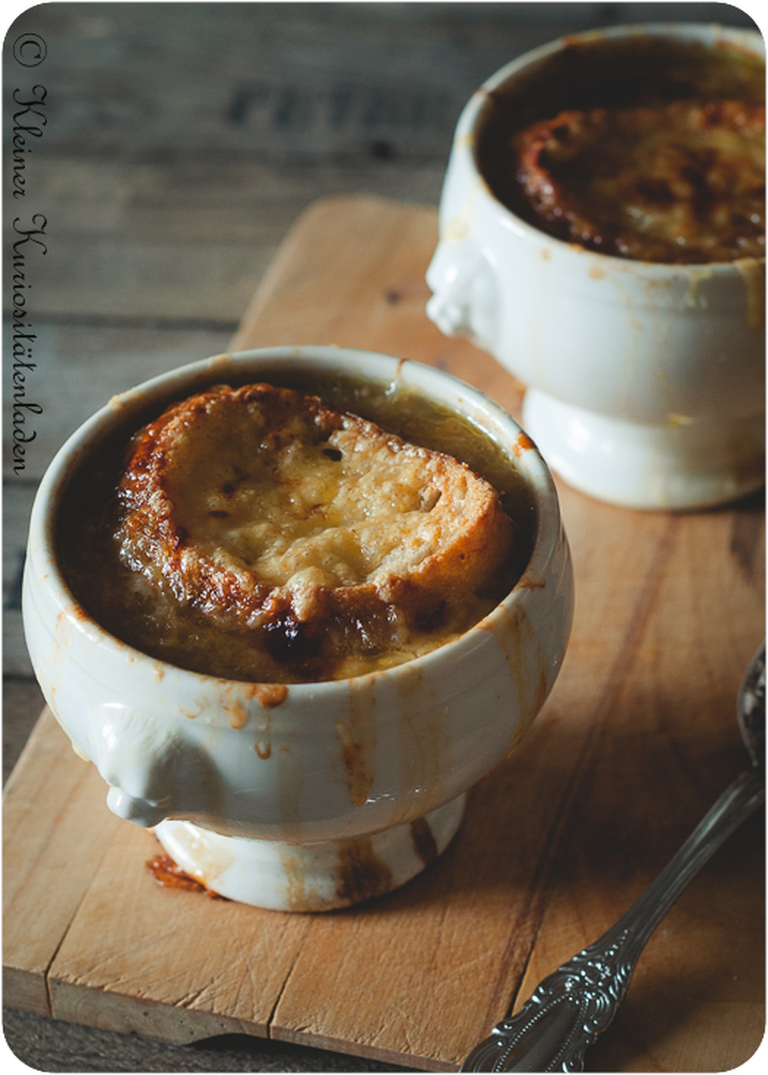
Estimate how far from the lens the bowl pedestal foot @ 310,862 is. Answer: 46.3cm
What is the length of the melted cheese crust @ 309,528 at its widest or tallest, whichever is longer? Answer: 8.6cm
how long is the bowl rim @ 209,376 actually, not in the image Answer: 11.9cm
